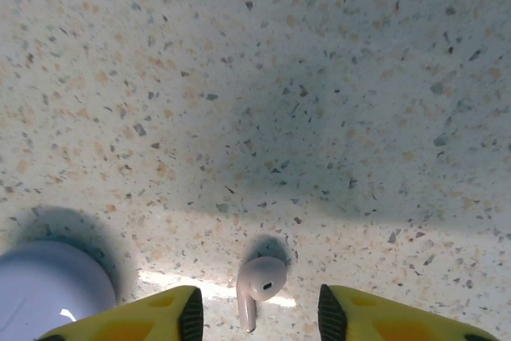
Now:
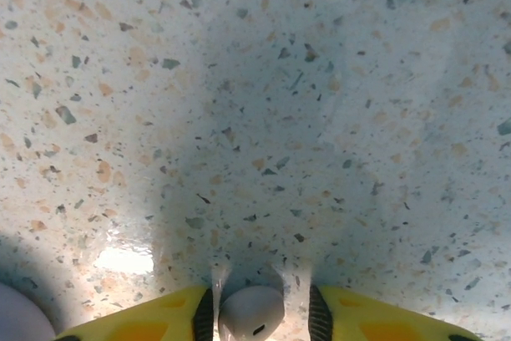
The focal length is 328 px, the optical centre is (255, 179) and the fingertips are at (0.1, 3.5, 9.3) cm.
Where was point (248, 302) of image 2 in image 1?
[259, 266]
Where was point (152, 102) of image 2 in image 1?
[198, 122]
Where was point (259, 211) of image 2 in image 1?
[268, 200]
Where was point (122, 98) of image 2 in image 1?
[178, 119]
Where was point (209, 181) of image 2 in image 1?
[234, 177]
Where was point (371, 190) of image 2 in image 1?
[348, 184]
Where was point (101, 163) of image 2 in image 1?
[160, 163]
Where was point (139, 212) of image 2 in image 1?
[183, 199]
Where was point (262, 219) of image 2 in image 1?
[271, 205]
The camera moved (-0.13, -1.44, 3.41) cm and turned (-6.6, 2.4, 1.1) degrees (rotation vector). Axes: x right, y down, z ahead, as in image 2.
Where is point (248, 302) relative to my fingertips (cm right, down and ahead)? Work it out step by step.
Match in image 1: (259, 266)
Lens distortion: small
Without the rotation = (259, 266) rotated by (6.6, -2.4, -1.1) degrees = (247, 227)
Shift in y = 227 - 302 = -75 px
Pixels from centre = 227 - 179 = 48 px
Depth = (focal length × move down - pixels from centre × move ahead) / shift = (328 × (-1.44) - 48 × 3.41) / (-75) = (-472.32 - 163.68) / (-75) = -636 / (-75) = 8.5 cm
Right of the camera = (x - centre x) × depth / focal length = (248 - 255) × 8.5 / 328 = -0.2 cm
Down from the camera = (y - centre y) × depth / focal length = (302 - 179) × 8.5 / 328 = 3.2 cm
From the fingertips = (right, down, depth) - fingertips = (-0.2, 3.2, 8.5) - (0.1, 3.5, 9.3) = (-0.3, -0.3, -0.8) cm
Between the fingers? yes
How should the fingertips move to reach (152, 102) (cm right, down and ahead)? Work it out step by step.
Match in image 1: (198, 122)
Lens distortion: small
Without the rotation = (198, 122) rotated by (6.6, -2.4, -1.1) degrees = (180, 83)
Shift in x = 180 - 152 = 28 px
Pixels from centre = 180 - 255 = -75 px
Depth = (focal length × move right - pixels from centre × move ahead) / shift = (328 × (-0.13) - (-75) × 3.41) / 28 = (-42.64 - (-255.75)) / 28 = 213.11 / 28 = 7.6 cm
Right of the camera = (x - centre x) × depth / focal length = (152 - 255) × 7.6 / 328 = -2.4 cm
Down from the camera = (y - centre y) × depth / focal length = (102 - 179) × 7.6 / 328 = -1.8 cm
From the fingertips = (right, down, depth) - fingertips = (-2.4, -1.8, 7.6) - (0.1, 3.5, 9.3) = (-2.5, -5.3, -1.7) cm
Between the fingers? no
